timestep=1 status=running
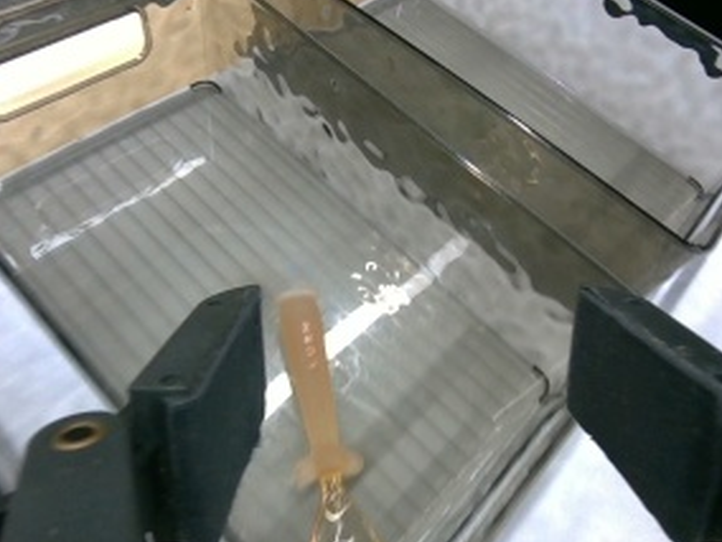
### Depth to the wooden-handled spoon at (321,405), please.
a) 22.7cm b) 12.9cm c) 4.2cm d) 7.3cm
a

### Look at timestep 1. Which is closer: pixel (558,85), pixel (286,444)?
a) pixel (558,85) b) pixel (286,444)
b

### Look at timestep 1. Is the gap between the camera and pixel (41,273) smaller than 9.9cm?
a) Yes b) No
b

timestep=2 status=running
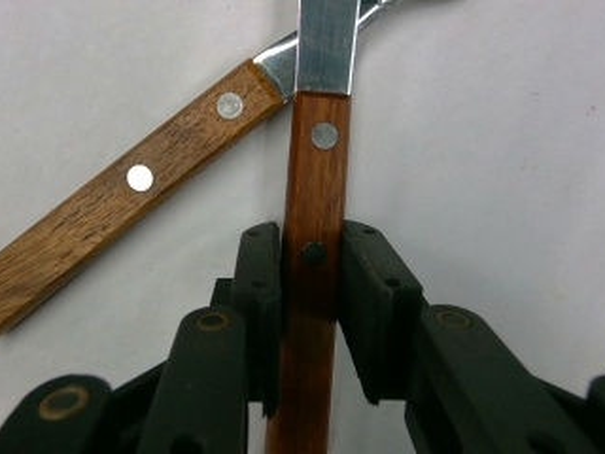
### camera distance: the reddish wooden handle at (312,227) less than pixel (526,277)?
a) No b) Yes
b

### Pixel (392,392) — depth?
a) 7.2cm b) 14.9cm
a

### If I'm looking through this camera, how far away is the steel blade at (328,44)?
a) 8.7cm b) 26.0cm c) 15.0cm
a

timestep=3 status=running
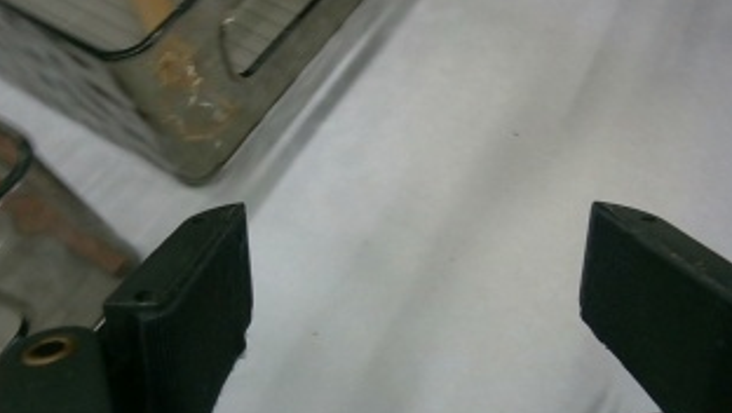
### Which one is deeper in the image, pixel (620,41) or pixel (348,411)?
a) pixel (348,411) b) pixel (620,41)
b

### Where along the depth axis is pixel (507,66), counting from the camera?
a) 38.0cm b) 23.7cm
b

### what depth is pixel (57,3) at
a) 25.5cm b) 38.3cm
a

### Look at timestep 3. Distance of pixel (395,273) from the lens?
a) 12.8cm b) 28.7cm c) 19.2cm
c

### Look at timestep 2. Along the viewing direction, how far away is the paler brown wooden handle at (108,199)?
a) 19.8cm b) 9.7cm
b

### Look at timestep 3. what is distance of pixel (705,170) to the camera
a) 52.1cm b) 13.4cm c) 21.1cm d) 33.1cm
c

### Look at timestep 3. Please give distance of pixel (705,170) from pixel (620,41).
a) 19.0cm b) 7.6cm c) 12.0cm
b

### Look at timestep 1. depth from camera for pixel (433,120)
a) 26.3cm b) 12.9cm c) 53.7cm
a

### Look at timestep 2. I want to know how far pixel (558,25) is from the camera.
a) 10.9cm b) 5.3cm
a

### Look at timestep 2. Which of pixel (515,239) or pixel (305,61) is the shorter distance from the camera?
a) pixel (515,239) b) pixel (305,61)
b

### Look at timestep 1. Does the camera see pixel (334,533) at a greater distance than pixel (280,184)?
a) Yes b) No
b

